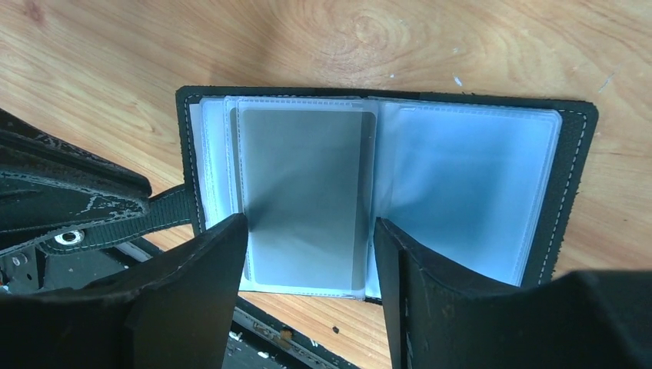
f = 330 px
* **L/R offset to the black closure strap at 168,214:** left by 6.5 centimeters
